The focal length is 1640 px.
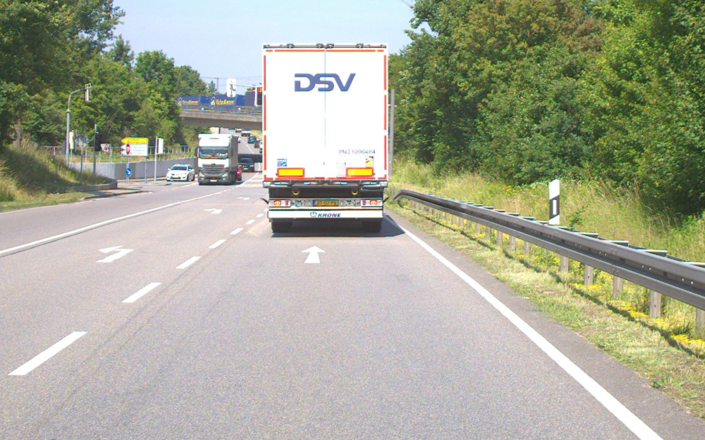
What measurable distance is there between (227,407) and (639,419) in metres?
2.51

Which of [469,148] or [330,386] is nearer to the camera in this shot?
[330,386]

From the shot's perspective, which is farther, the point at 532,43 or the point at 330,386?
the point at 532,43

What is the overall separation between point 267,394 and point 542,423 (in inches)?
80.0

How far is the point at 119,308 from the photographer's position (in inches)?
660

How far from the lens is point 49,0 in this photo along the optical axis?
68598mm

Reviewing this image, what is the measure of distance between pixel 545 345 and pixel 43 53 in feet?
209

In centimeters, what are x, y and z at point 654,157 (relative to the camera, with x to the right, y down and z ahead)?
(566, -116, 3076)

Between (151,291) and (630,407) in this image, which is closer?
(630,407)

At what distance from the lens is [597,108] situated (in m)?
50.4

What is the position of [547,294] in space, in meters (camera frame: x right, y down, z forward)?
(2.18, 0.84, 18.42)

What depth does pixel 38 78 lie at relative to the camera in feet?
235

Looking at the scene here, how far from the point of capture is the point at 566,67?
2060 inches

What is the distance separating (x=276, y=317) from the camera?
1596 centimetres

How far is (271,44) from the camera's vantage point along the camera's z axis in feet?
108

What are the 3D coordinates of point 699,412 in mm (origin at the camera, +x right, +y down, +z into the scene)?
(2130, 1175, 10090)

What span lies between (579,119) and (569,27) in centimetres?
1860

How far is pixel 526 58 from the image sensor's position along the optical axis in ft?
224

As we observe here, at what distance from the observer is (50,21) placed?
69813mm

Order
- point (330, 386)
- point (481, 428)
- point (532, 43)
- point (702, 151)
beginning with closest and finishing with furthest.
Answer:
point (481, 428) < point (330, 386) < point (702, 151) < point (532, 43)

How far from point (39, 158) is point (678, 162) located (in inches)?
2148

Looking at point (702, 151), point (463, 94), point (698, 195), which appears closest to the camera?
point (702, 151)

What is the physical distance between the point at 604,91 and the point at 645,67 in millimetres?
7581
